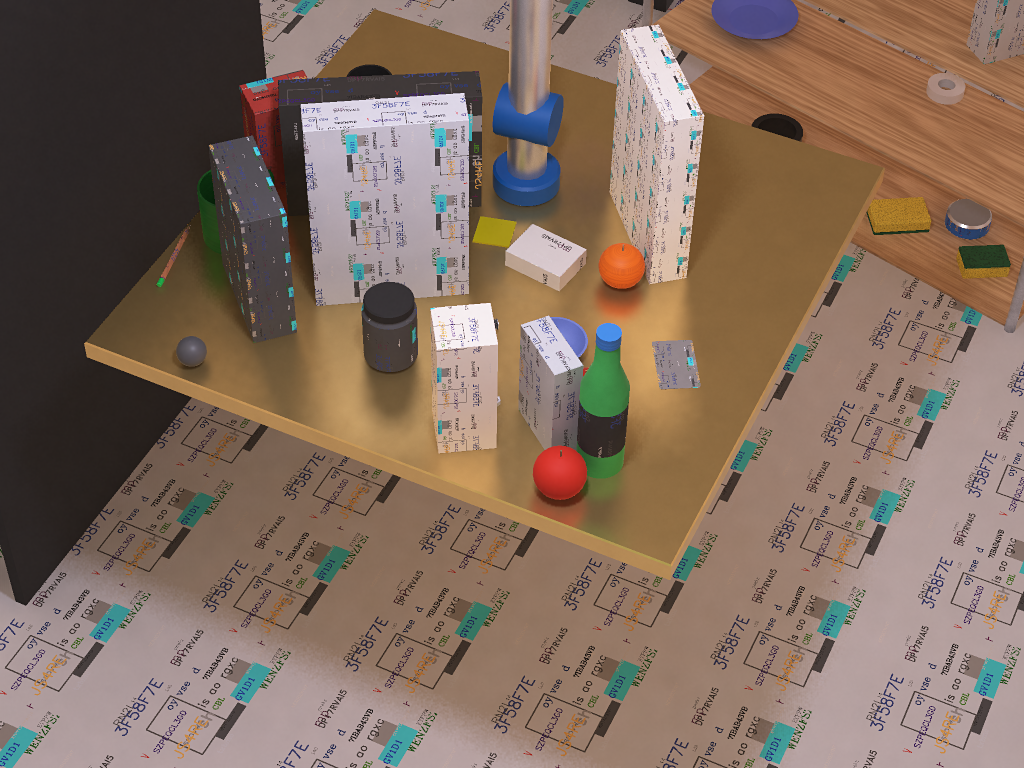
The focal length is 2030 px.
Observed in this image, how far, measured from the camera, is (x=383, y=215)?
2624mm

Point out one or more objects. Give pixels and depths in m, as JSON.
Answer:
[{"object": "box", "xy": [545, 257], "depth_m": 2.759}]

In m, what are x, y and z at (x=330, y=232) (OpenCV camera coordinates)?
(-0.235, -0.196, 2.633)

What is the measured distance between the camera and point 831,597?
328.2 cm

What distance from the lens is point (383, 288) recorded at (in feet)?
8.544

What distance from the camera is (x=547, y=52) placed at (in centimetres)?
270.6

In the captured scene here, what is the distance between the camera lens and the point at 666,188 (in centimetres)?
264.2

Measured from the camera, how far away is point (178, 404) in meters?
3.513

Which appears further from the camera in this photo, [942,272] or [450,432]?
[942,272]

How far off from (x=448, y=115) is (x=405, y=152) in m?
0.073

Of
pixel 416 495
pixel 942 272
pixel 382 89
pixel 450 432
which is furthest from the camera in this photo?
pixel 942 272

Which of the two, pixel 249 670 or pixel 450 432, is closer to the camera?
pixel 450 432

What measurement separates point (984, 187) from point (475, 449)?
1429mm

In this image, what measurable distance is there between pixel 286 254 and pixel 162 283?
0.810 ft

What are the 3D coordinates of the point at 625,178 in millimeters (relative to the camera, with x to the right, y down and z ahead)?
(156, -282, 2792)

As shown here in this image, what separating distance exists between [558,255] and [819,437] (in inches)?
36.46

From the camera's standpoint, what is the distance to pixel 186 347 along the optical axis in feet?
8.602

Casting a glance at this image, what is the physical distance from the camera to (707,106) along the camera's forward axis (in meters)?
4.107
